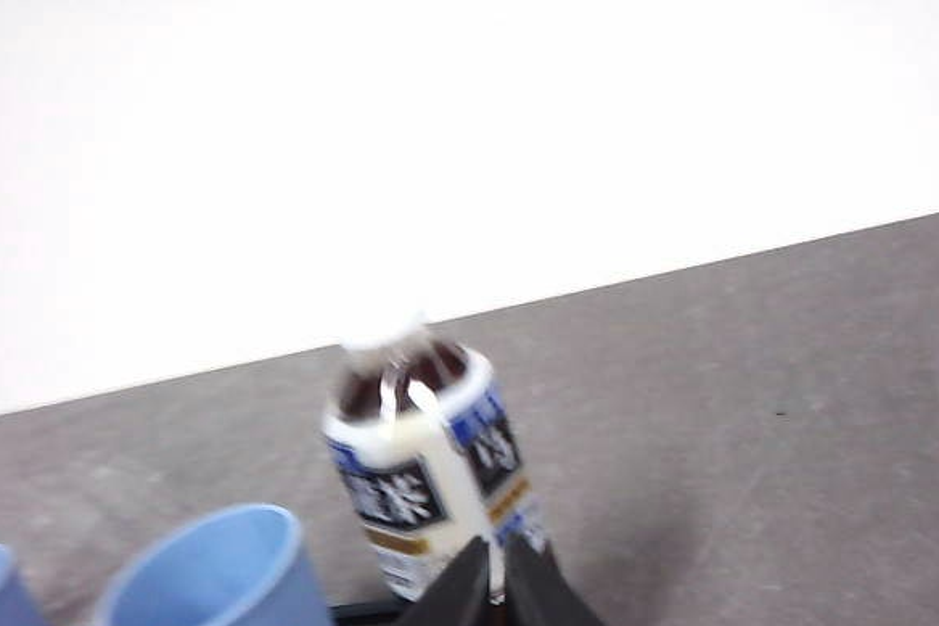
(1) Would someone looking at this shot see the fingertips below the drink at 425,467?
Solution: Yes.
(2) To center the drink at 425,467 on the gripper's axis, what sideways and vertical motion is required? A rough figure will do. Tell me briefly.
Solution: Move 0.02 m left and 0.03 m down.
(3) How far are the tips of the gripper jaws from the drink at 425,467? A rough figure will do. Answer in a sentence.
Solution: Measured from the fingertips, the drink at 425,467 is 0.11 m away.
